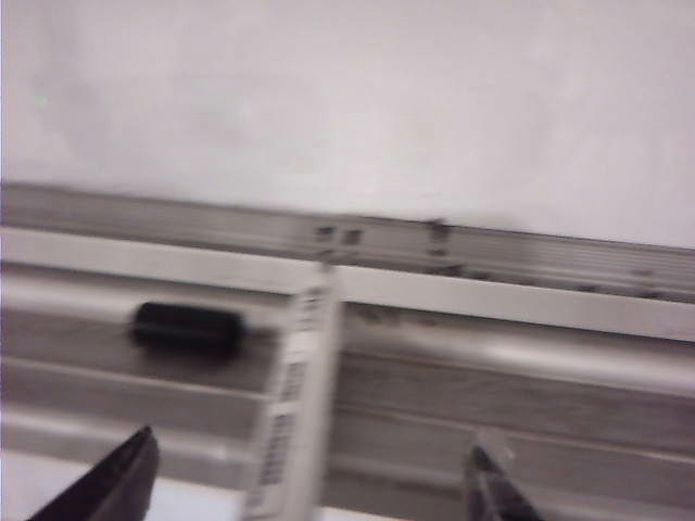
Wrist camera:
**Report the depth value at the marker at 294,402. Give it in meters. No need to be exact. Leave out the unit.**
0.11

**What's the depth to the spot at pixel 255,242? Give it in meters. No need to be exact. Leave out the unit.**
0.17

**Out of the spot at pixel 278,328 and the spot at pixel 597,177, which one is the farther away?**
spot at pixel 278,328

